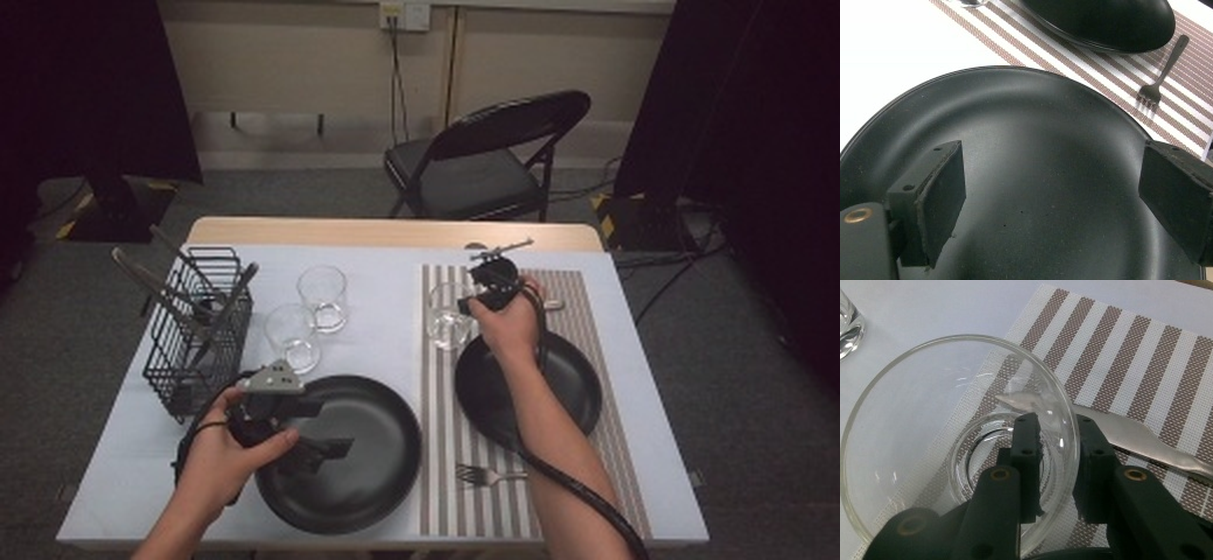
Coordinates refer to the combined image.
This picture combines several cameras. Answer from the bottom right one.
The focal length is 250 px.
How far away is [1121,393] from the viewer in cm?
16.8

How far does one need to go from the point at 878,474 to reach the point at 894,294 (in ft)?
0.536

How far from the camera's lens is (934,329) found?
20.7 centimetres

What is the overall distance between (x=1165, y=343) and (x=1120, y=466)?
0.469 ft

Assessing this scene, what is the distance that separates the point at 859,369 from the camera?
0.659ft

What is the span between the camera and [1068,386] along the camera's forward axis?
174 mm

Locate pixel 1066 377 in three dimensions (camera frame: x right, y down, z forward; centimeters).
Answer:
(2.8, -3.0, 17.7)

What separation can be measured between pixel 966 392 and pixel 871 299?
141 millimetres

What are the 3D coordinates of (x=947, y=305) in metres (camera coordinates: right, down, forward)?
(-0.067, -0.098, 0.216)

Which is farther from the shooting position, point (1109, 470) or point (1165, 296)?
point (1165, 296)

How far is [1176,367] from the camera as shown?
0.560ft

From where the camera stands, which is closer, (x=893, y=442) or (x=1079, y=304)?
(x=893, y=442)

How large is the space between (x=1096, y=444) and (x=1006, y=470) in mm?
31

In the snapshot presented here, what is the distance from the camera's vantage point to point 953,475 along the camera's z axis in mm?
161

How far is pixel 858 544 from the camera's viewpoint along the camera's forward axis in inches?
5.98

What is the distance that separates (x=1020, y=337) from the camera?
194mm

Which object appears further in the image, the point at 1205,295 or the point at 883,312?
the point at 883,312
